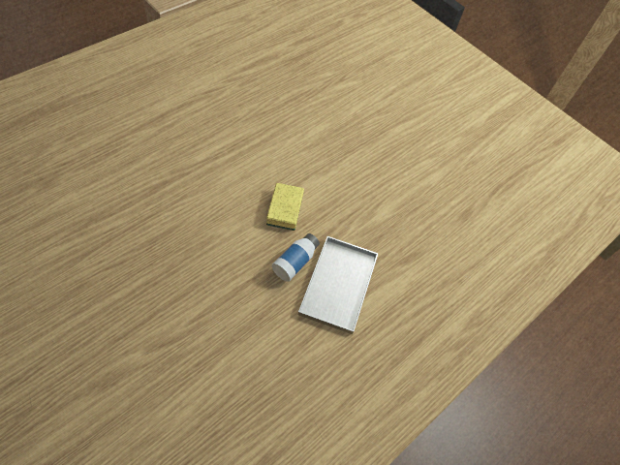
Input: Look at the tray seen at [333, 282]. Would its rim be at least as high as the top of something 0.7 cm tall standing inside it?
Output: Yes.
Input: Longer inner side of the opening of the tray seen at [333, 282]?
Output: Approximately 16.0 cm.
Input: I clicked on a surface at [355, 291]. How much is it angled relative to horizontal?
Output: Approximately 0 deg.
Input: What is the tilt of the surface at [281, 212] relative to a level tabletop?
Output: Approximately 0 deg.
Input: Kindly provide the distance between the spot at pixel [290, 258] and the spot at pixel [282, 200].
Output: Approximately 13.6 cm.
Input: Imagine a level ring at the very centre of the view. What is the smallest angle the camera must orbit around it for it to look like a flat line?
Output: Approximately 58 deg.
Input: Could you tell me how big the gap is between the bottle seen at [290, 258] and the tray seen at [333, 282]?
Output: Approximately 0.9 cm.
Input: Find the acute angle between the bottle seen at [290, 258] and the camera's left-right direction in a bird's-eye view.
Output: Approximately 51 deg.
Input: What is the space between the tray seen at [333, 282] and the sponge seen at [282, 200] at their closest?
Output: Approximately 6.2 cm.
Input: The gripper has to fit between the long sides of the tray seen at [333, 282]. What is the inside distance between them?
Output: Approximately 9.6 cm.
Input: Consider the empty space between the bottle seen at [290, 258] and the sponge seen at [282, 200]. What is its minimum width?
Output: Approximately 3.0 cm.
